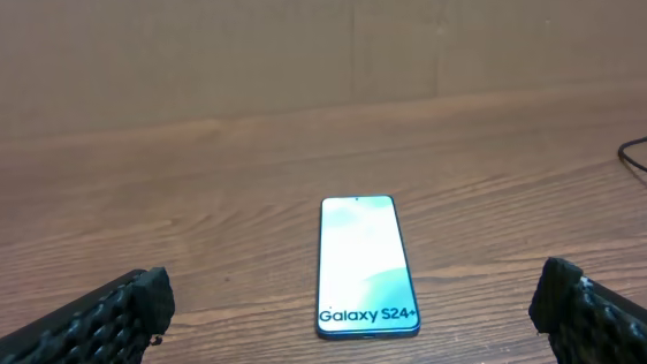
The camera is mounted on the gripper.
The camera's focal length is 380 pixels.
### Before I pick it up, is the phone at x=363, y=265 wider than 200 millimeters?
no

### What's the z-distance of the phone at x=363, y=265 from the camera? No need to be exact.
Roughly 32 centimeters.

